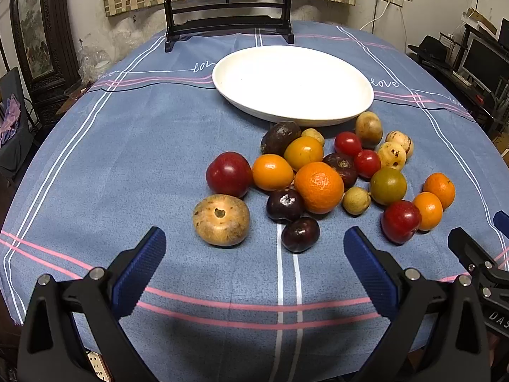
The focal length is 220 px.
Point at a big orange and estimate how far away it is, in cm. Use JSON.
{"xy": [319, 184], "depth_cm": 16.9}
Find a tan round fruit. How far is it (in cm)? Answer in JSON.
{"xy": [392, 156], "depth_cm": 20.3}
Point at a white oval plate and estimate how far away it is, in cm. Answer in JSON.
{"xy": [305, 87], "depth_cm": 33.9}
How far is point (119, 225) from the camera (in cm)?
17.7
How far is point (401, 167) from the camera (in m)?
0.21
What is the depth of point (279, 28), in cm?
55.8
